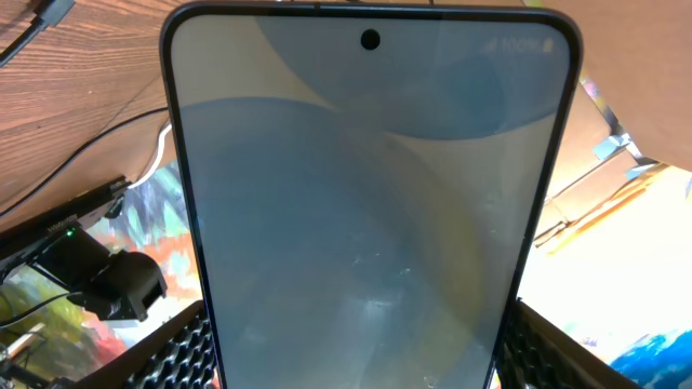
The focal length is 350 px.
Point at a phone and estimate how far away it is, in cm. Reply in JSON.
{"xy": [369, 117], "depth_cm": 6.5}
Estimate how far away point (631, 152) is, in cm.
92.3
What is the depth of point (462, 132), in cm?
6.5
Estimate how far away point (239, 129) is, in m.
0.066
